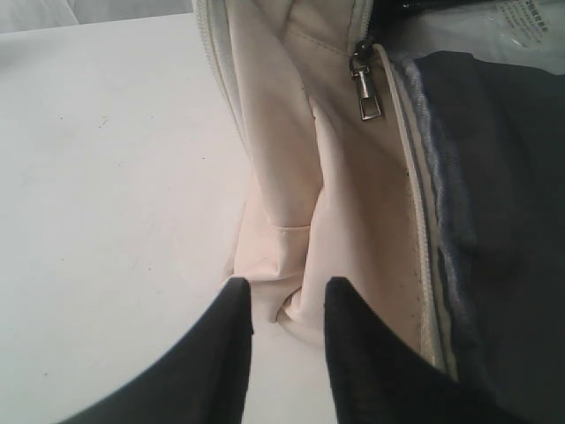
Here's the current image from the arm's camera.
Input: Between the point at 155,93 and the point at 89,155, which is nearer the lens?
[A] the point at 155,93
[B] the point at 89,155
Output: B
Input: Between the point at 175,366 and the point at 29,384, which is nearer the lens?
[A] the point at 175,366
[B] the point at 29,384
Output: A
Input: Between the point at 167,389 and the point at 472,349, which is nearer the lens?
[A] the point at 167,389
[B] the point at 472,349
Output: A
Input: How far is the point at 319,265 from me, looking through this camera?
[A] 137 mm
[B] 198 mm
Output: B
Input: how far the point at 175,366 from the point at 89,155
[A] 220 mm
[B] 392 mm
Output: B
